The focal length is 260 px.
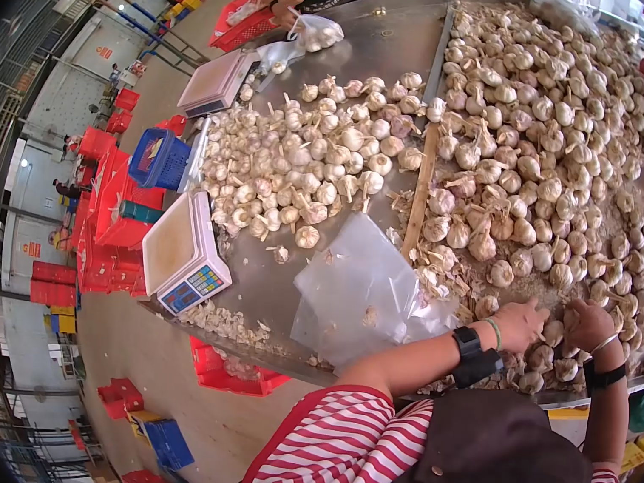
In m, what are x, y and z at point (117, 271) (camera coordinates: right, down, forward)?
(-1.803, 0.264, 1.763)

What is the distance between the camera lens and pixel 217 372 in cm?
146.2

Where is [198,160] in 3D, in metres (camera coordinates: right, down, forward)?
(-0.431, -0.277, 0.799)

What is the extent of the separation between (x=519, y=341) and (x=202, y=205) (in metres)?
0.849

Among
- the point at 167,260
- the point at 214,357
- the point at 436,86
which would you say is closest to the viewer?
the point at 436,86

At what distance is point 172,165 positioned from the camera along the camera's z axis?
2.738 ft

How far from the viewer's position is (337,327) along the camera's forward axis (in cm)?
50.3

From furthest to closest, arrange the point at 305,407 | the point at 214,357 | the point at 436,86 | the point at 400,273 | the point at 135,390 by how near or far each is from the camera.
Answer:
the point at 135,390
the point at 214,357
the point at 436,86
the point at 400,273
the point at 305,407

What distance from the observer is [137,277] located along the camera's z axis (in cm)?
194.6

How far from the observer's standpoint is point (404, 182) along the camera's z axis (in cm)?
55.0

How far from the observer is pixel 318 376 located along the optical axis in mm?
535

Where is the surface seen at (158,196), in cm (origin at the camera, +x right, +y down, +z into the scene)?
(-96.5, -26.0, 129.5)

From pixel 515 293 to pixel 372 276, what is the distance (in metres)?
0.296

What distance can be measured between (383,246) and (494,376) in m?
0.356

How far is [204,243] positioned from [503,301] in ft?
2.419

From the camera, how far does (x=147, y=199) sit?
3.936 ft

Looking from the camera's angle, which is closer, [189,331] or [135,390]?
[189,331]

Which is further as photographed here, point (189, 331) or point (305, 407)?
point (189, 331)

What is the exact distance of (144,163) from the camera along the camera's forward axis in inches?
36.26

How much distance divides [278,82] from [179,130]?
100.2cm

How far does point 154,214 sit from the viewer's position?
0.850 meters

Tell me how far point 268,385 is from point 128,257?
1729mm

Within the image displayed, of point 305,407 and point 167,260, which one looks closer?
point 305,407
